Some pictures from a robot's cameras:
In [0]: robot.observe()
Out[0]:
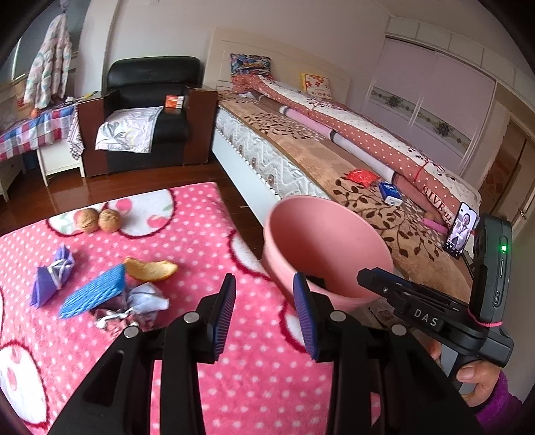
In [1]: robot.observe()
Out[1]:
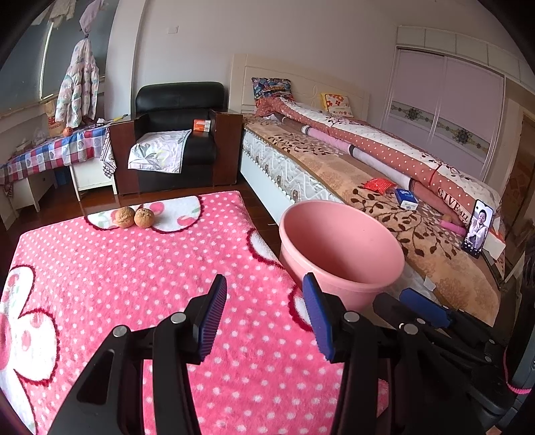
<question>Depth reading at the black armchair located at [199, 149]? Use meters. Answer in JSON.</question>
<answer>{"result_m": 1.248}</answer>
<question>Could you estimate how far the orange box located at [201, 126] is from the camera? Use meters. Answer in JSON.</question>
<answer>{"result_m": 1.450}</answer>
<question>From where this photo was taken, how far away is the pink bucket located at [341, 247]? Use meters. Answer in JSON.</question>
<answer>{"result_m": 0.440}</answer>
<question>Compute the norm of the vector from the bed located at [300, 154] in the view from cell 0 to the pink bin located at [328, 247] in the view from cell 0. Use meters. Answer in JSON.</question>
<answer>{"result_m": 0.355}</answer>
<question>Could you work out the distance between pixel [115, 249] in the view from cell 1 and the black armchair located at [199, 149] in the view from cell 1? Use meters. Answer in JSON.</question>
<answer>{"result_m": 1.147}</answer>
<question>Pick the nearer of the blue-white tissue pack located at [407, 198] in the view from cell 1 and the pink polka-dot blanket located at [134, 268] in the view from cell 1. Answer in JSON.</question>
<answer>{"result": "pink polka-dot blanket"}</answer>
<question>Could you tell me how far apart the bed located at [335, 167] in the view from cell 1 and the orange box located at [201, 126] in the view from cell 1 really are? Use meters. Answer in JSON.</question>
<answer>{"result_m": 1.236}</answer>
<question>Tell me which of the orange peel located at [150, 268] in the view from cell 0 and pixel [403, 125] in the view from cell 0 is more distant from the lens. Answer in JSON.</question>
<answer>{"result": "pixel [403, 125] in the view from cell 0"}</answer>
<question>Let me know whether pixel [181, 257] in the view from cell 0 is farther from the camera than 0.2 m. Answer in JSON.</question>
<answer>{"result": true}</answer>
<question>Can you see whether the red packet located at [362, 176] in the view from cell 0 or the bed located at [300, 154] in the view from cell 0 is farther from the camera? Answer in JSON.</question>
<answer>{"result": "bed"}</answer>
